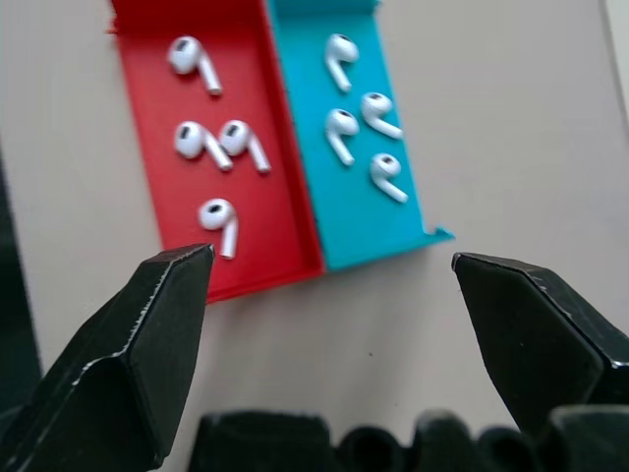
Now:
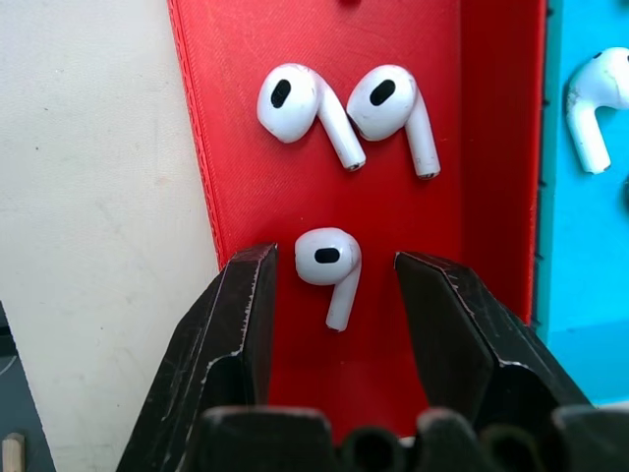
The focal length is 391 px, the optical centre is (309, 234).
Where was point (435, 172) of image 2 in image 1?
[267, 168]
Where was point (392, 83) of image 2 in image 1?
[236, 126]
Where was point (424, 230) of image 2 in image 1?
[268, 200]
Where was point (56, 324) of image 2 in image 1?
[55, 277]
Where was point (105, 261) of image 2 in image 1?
[89, 233]
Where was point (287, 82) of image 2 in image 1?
[187, 127]
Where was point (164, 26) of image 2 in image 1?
[124, 110]
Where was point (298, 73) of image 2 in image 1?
[192, 124]
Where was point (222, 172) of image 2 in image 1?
[157, 177]
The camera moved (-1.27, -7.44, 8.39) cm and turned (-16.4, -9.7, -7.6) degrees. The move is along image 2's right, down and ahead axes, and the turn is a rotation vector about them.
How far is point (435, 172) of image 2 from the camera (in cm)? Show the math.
In image 1: (267, 168)
Lens distortion: small
Corrected for the turn = (267, 168) rotated by (16.4, 9.7, 7.6) degrees = (351, 43)
Disparity in y = 43 - 172 = -129 px
Pixels from centre = 43 - 234 = -191 px
Depth = (focal length * move down - pixels from centre * move ahead) / disparity = (391 * (-7.44) - (-191) * 8.39) / (-129) = (-2909.04 - (-1602.49)) / (-129) = -1306.55 / (-129) = 10.1 cm
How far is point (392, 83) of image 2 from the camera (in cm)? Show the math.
In image 1: (236, 126)
Lens distortion: small
Corrected for the turn = (236, 126) rotated by (16.4, 9.7, 7.6) degrees = (323, -12)
Disparity in y = -12 - 83 = -95 px
Pixels from centre = -12 - 234 = -246 px
Depth = (focal length * move down - pixels from centre * move ahead) / disparity = (391 * (-7.44) - (-246) * 8.39) / (-95) = (-2909.04 - (-2063.94)) / (-95) = -845.1 / (-95) = 8.9 cm
